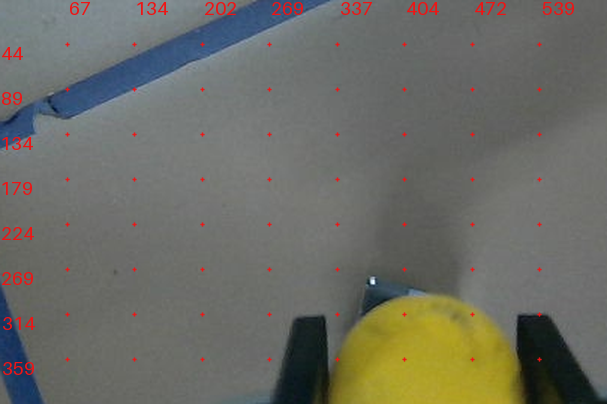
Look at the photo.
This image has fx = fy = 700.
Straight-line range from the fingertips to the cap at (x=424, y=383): 0.9 cm.
